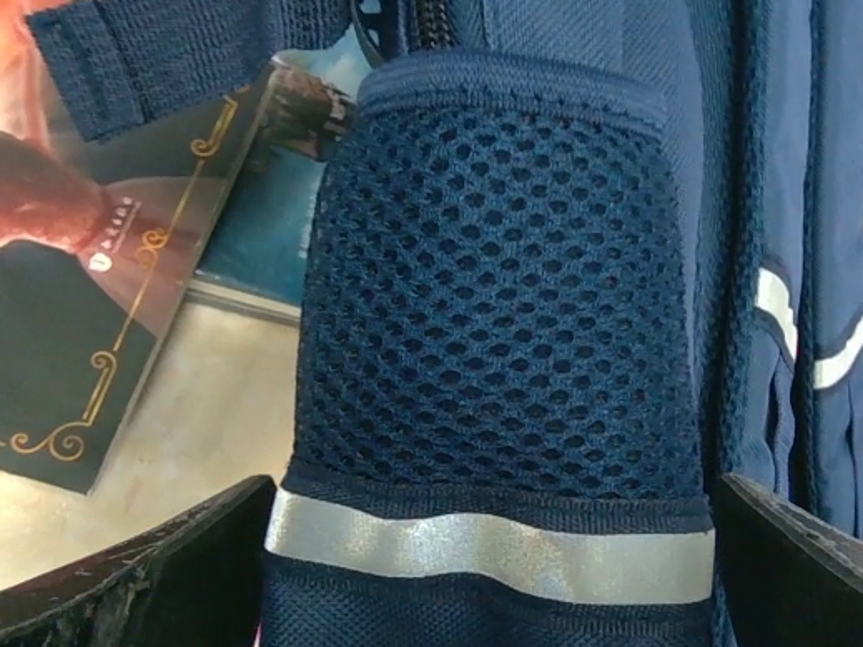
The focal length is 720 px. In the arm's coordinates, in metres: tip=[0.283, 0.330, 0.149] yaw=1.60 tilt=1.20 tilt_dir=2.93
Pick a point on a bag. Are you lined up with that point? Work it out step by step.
Bag: pixel (599, 331)
Spot straight below the gripper: (495, 484)
Offset right in the picture ≈ -0.005 m (measured in the arm's xy plane; from this camera angle, the point appears right of the landing spot)
Offset up in the picture ≈ 0.020 m
Picture right, in the arm's axes = (cos(yaw), sin(yaw)) = (cos(1.60), sin(1.60)) = (-0.029, 1.000)
Picture up, in the arm's axes = (-sin(yaw), cos(yaw)) = (-1.000, -0.029)
Move = offset right × picture right + offset up × picture up = -0.005 × (-0.029, 1.000) + 0.020 × (-1.000, -0.029) = (-0.020, -0.006) m
Target = tip + move = (0.283, 0.330) + (-0.020, -0.006) = (0.263, 0.324) m
Distance to move = √((-0.020)² + (-0.006)²) = 0.021 m
Lined up (within 0.02 m)? 0.021 ≥ 0.02, so no
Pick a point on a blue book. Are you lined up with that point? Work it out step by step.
Blue book: pixel (246, 280)
Spot straight below the gripper: (495, 484)
Offset right in the picture ≈ -0.033 m
Offset up in the picture ≈ 0.081 m
Picture right, in the arm's axes = (cos(yaw), sin(yaw)) = (cos(1.60), sin(1.60)) = (-0.029, 1.000)
Picture up, in the arm's axes = (-sin(yaw), cos(yaw)) = (-1.000, -0.029)
Move = offset right × picture right + offset up × picture up = -0.033 × (-0.029, 1.000) + 0.081 × (-1.000, -0.029) = (-0.080, -0.035) m
Target = tip + move = (0.283, 0.330) + (-0.080, -0.035) = (0.203, 0.295) m
Distance to move = √((-0.080)² + (-0.035)²) = 0.087 m
Lined up (within 0.02 m)? 0.087 ≥ 0.02, so no
